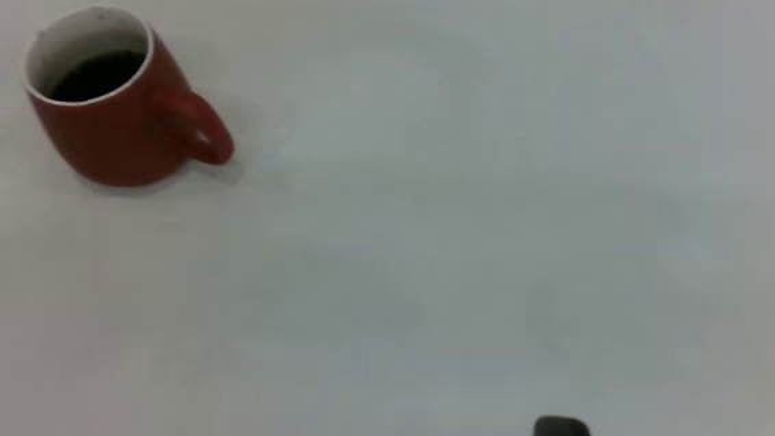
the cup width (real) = 96 millimeters
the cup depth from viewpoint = 503 millimeters
